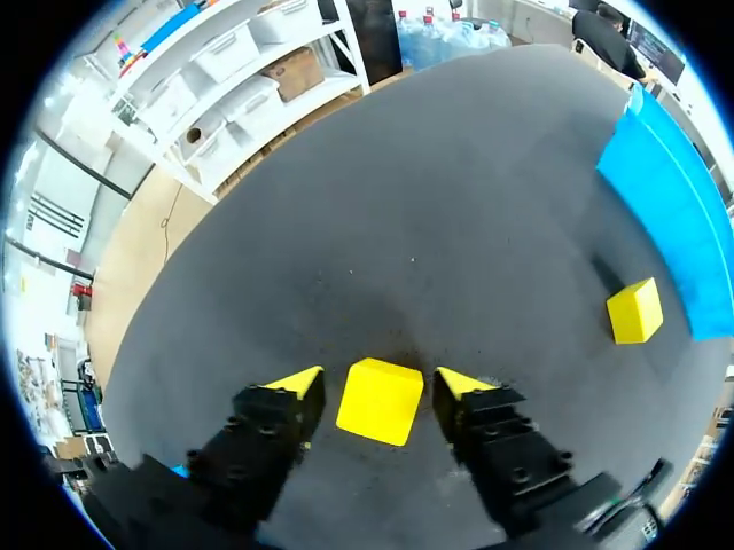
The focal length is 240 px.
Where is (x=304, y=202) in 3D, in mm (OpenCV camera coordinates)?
(-49, -52, 150)

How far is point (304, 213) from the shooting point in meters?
0.148

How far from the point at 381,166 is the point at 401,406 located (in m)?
0.140

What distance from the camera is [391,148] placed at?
15.1 centimetres

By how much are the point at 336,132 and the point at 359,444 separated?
0.215 metres

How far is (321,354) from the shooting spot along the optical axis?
0.125 m

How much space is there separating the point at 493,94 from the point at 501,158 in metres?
0.093

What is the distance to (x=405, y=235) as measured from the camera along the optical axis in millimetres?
134

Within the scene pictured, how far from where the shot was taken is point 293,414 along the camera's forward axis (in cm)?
7.4

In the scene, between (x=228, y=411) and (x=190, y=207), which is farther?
(x=190, y=207)

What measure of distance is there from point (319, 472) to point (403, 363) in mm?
88

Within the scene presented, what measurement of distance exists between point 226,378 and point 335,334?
0.288 feet

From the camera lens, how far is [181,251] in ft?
0.534

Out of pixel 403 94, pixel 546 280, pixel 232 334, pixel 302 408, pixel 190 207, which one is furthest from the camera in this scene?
pixel 190 207

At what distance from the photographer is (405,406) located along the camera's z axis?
0.283 feet

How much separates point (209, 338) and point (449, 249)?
0.560 feet

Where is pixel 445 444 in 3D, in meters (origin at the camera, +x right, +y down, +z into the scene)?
(0.036, 0.087, 0.104)

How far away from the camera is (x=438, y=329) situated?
0.119m

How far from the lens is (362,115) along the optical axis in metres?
0.165

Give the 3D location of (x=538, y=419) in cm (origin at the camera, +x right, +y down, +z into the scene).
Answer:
(9.1, 7.9, 9.7)

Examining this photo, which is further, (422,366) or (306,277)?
(306,277)

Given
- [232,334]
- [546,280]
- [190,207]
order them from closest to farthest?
[546,280], [232,334], [190,207]

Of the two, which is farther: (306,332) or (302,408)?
(306,332)
